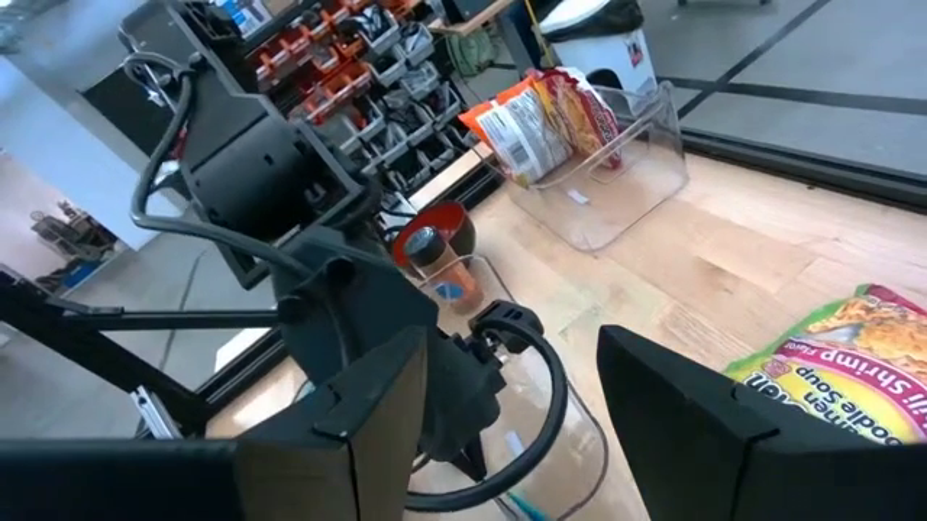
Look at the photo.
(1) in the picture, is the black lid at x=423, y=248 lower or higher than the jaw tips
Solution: higher
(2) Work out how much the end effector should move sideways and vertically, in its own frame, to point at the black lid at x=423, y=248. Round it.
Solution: left 6cm, down 10cm
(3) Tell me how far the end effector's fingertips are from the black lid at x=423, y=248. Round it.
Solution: 39cm
